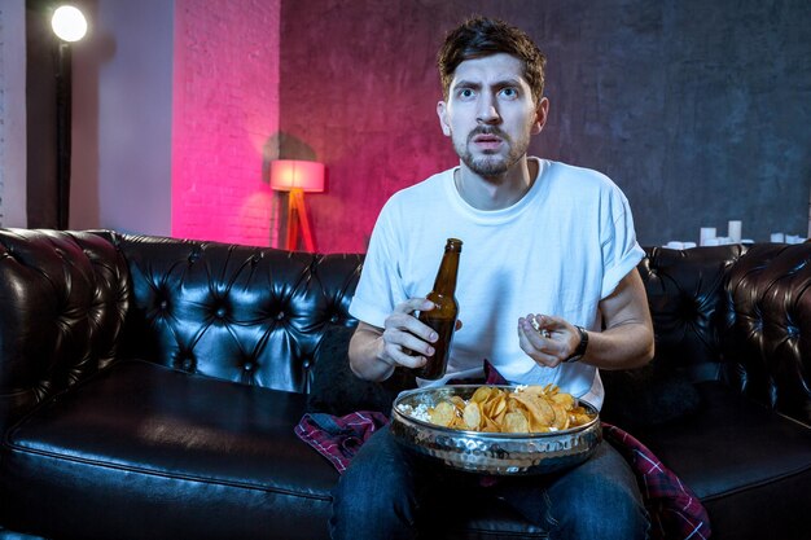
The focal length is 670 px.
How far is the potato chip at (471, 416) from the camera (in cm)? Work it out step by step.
Edges: (471, 402), (471, 430)
Physical size ~ 4.1 cm
Apparent size = 430 - 402 = 28 px
Depth = focal length * physical size / apparent size = 670 * 4.1 / 28 = 98.1 cm
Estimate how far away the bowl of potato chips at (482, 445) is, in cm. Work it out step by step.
Edges: (392, 416), (596, 445)
Physical size ~ 30.1 cm
Apparent size = sqrt((596 - 392)**2 + (445 - 416)**2) = 206 px
Depth = focal length * physical size / apparent size = 670 * 30.1 / 206 = 97.9 cm
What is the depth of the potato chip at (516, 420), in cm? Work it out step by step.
Edges: (503, 421), (528, 421)
Physical size ~ 3.7 cm
Apparent size = 528 - 503 = 25 px
Depth = focal length * physical size / apparent size = 670 * 3.7 / 25 = 99.2 cm
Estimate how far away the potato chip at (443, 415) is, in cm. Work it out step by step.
Edges: (429, 412), (457, 412)
Physical size ~ 4.3 cm
Apparent size = 457 - 429 = 28 px
Depth = focal length * physical size / apparent size = 670 * 4.3 / 28 = 102.9 cm
